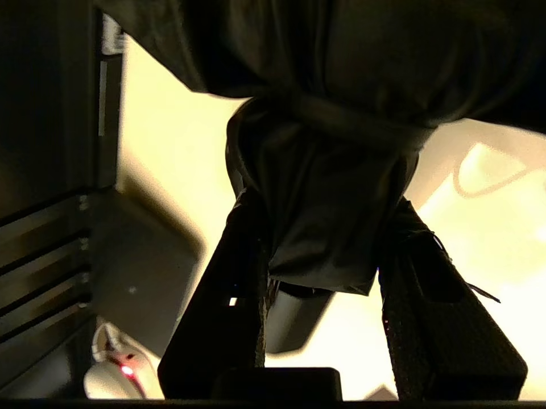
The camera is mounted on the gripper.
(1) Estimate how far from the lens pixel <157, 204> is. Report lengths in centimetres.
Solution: I'd estimate 32.0 cm.
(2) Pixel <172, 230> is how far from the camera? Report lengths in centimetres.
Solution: The depth is 32.0 cm.
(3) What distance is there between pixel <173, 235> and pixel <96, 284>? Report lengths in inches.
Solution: Best guess: 5.7 in.
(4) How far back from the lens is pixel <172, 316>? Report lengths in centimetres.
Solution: Close to 37.1 cm.
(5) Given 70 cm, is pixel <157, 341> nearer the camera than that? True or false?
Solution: True
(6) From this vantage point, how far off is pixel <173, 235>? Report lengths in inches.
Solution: Depth: 12.4 in.
